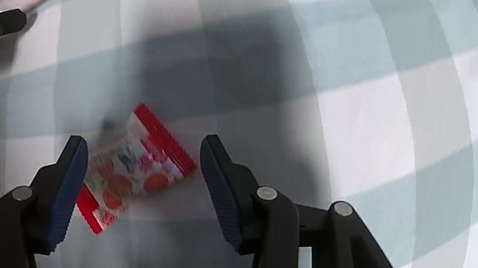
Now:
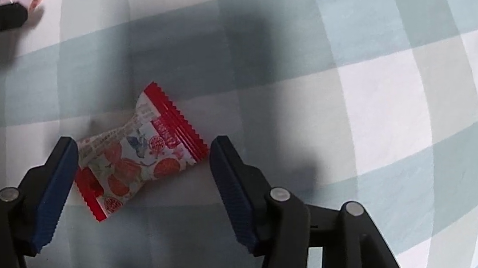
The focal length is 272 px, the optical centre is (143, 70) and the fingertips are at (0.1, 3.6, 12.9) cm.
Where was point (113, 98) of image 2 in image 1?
[105, 115]
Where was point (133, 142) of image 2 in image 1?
[124, 159]
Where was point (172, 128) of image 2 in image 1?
[160, 145]
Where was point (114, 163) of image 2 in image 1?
[107, 178]
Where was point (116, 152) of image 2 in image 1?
[109, 169]
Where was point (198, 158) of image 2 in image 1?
[186, 173]
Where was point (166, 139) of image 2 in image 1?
[155, 156]
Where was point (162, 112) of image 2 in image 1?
[150, 130]
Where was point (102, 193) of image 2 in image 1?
[97, 207]
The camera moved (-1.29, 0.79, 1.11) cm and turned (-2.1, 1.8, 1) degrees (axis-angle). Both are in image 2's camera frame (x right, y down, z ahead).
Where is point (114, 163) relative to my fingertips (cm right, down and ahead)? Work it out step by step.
Match in image 1: (107, 178)
Lens distortion: too large to triangulate
Depth by eye ≈ 13.8 cm
Right of the camera ≈ -1.5 cm
Down from the camera ≈ 4.9 cm
Offset = (right, down, depth) - fingertips = (-1.5, 4.9, 13.8) - (0.1, 3.6, 12.9) = (-1.6, 1.3, 0.9) cm
Between the fingers? maybe
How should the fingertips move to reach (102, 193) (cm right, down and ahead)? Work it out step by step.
Match in image 1: (97, 207)
Lens distortion: too large to triangulate
Depth by eye ≈ 13.6 cm
Right of the camera ≈ -2.2 cm
Down from the camera ≈ 6.7 cm
Offset = (right, down, depth) - fingertips = (-2.2, 6.7, 13.6) - (0.1, 3.6, 12.9) = (-2.3, 3.1, 0.7) cm
Between the fingers? no
